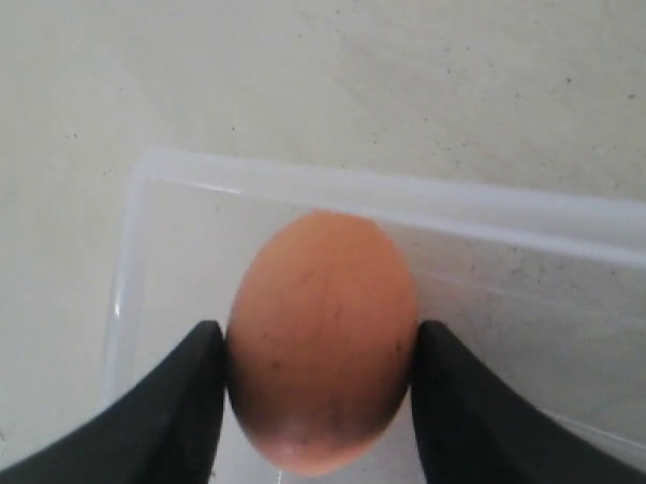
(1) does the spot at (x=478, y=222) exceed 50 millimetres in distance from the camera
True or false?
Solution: true
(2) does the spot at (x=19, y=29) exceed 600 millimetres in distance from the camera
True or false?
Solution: false
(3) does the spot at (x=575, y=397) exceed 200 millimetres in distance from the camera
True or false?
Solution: false
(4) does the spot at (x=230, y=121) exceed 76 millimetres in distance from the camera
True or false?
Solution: true
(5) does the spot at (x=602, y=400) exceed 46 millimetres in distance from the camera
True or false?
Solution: true
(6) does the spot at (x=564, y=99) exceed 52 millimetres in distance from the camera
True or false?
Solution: true
